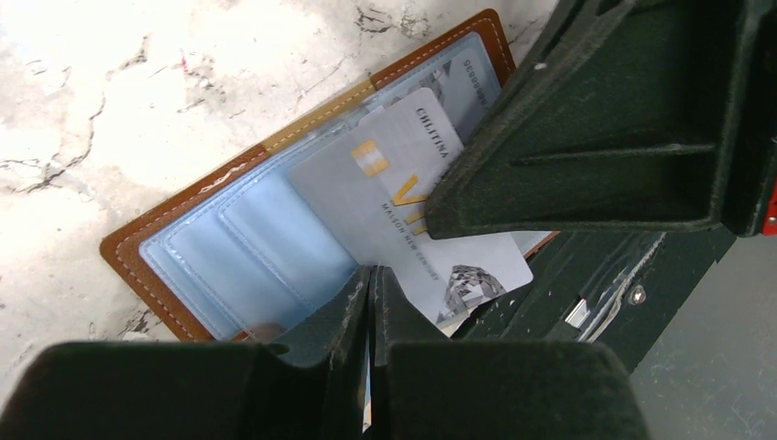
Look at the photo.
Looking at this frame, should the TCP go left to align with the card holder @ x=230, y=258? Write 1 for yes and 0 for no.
1
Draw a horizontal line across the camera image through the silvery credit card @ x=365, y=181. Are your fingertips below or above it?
below
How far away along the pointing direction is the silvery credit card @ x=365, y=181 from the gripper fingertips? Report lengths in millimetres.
19
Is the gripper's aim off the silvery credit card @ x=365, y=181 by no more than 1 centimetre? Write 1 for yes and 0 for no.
0
